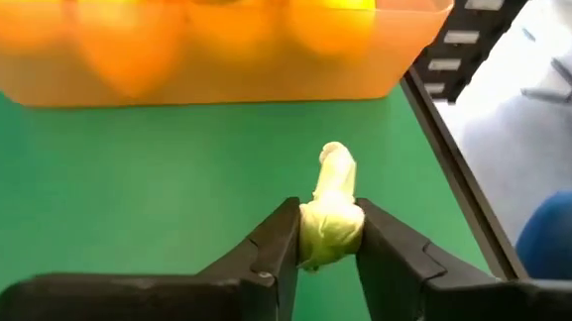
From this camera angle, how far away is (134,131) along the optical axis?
0.602ft

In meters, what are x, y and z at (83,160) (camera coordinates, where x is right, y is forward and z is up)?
(-0.106, 0.169, 0.000)

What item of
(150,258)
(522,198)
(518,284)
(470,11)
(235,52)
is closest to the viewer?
(518,284)

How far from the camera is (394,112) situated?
0.21 metres

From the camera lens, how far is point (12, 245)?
0.14 m

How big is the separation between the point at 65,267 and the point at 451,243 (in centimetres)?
18.2

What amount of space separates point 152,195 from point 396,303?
0.13 meters

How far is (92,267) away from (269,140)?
0.11 m

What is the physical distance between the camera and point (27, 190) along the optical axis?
15.6cm

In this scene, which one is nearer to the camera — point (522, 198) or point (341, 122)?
point (341, 122)

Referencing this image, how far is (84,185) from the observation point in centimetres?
16.1

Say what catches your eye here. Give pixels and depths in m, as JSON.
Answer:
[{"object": "tan-yellow basket", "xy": [211, 50], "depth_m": 0.167}]

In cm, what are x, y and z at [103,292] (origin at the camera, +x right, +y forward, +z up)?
(-2.0, 3.4, -1.4)

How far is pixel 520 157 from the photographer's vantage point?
128.9 centimetres

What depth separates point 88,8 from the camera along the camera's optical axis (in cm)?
14.0

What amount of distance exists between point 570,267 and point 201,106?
1.473ft

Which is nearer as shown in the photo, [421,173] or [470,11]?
[421,173]

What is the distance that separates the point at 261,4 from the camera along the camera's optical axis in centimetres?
15.0
